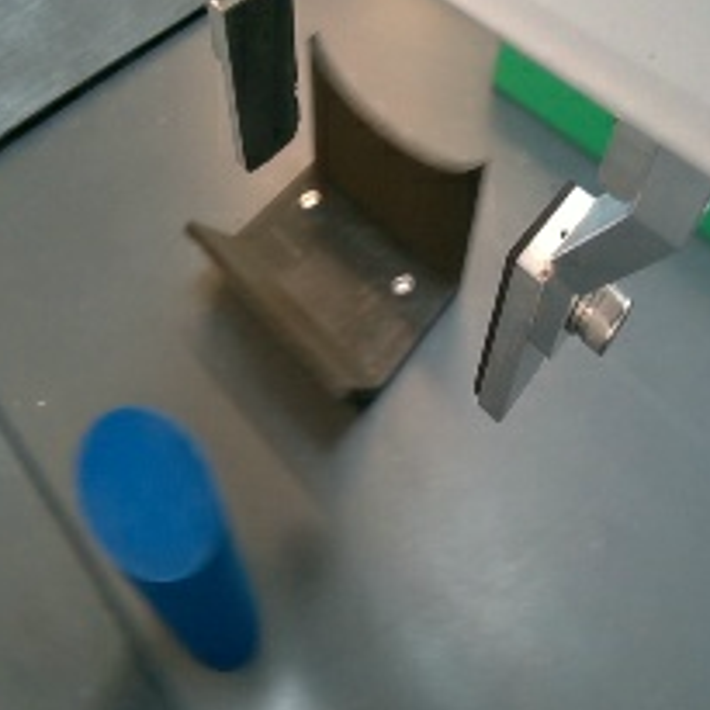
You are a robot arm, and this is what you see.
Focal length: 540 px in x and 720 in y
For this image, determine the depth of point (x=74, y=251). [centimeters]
33.6 cm.
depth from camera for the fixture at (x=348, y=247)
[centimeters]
Approximately 33.0 cm.
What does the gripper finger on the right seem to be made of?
Mostly metal
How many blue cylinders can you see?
Just one
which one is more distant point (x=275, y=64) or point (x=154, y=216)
Point (x=154, y=216) is deeper.
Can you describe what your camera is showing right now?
Your gripper's two fingers are above a grey surface with a dark bracket-like holder fixed by two screws, a blue cylinder standing nearby, and something green partly visible in the background.
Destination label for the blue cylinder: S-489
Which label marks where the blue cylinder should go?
The blue cylinder should go to S-489.
